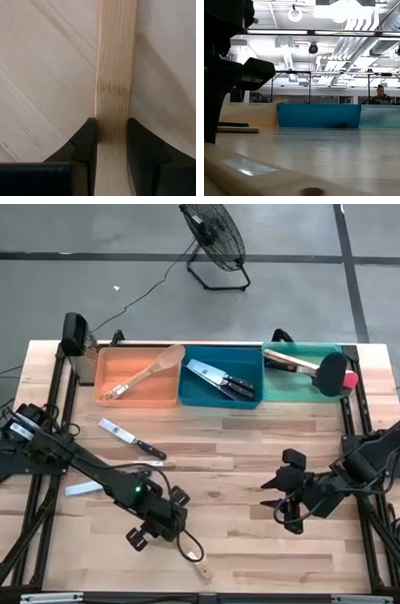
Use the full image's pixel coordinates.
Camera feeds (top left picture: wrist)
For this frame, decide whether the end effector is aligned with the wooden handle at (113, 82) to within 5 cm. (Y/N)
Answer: Y.
